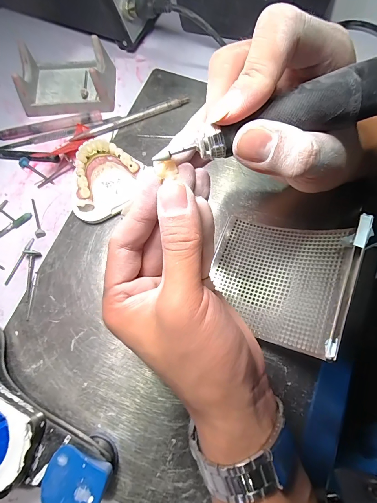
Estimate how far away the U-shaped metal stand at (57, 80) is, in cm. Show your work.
Edge pixels: (12, 76), (116, 76)
Real span ~ 11.4 cm
Span in pixels = 116 - 12 = 104 px
Focal length ~ 280 px
Distance = focal length * real span / span in pixels = 280 * 11.4 / 104 = 30.7 cm
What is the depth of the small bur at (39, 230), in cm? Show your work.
Edge pixels: (31, 199), (44, 236)
Real span ~ 3.9 cm
Span in pixels = sqrt((44 - 31)**2 + (236 - 199)**2) = 39 px
Distance = focal length * real span / span in pixels = 280 * 3.9 / 39 = 28.0 cm
